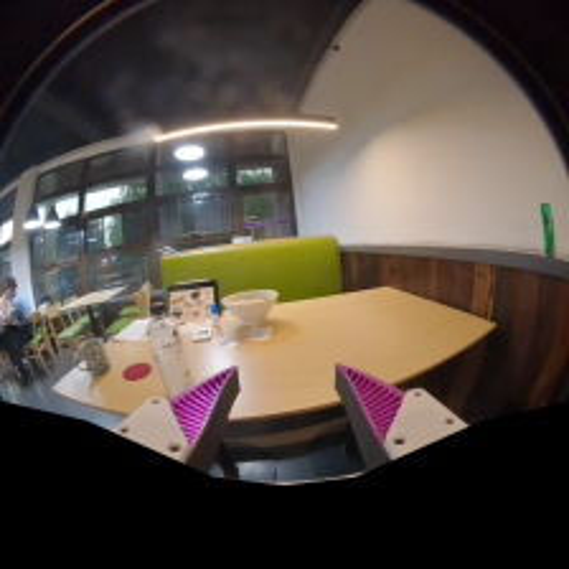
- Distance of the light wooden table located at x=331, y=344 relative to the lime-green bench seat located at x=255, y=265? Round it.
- about 1.0 m
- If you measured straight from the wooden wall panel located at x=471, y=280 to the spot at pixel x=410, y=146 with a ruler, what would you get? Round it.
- about 0.9 m
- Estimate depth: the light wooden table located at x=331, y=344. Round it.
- about 0.6 m
